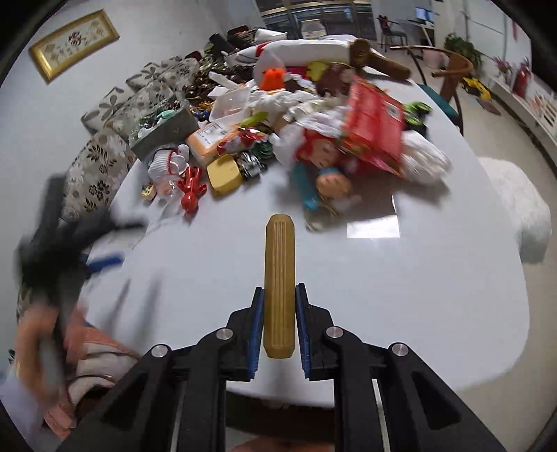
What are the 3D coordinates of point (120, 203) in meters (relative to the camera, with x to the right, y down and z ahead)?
(-0.389, -0.092, 0.407)

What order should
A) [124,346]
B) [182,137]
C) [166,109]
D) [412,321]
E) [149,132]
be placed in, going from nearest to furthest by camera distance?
[412,321] → [124,346] → [149,132] → [182,137] → [166,109]

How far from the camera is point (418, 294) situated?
16.5cm

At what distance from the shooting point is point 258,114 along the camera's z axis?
10.83 inches

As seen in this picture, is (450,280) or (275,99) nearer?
(450,280)

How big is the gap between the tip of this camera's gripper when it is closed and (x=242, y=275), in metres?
0.107

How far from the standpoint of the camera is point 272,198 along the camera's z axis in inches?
10.47

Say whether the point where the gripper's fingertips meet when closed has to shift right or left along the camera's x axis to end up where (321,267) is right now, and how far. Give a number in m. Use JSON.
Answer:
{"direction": "right", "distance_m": 0.039}

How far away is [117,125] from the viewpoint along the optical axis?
1111mm

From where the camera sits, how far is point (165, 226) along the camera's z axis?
305 mm

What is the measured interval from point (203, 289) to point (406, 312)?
0.214 metres

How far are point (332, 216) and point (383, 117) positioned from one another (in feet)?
0.444

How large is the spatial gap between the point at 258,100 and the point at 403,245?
0.914ft

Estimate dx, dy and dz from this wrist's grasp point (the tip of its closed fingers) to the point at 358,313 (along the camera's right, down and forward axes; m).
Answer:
(0.069, 0.028, 0.046)

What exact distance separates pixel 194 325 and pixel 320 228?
176mm

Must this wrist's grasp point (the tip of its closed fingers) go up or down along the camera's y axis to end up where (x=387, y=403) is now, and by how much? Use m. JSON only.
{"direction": "down", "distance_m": 0.020}

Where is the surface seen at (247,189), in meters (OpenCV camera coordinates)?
(-0.046, -0.073, 0.287)

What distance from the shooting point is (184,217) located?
30.0cm

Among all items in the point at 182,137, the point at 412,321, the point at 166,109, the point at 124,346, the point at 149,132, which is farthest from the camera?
the point at 166,109

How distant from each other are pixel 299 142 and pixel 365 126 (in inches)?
2.90

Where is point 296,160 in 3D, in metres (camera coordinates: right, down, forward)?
(0.018, -0.095, 0.239)

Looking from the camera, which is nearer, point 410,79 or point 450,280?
point 450,280

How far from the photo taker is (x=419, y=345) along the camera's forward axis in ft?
0.471

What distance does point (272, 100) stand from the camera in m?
0.247

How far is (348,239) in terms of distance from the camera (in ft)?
0.696

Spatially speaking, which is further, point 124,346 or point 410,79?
point 410,79

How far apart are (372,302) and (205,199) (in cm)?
26.3
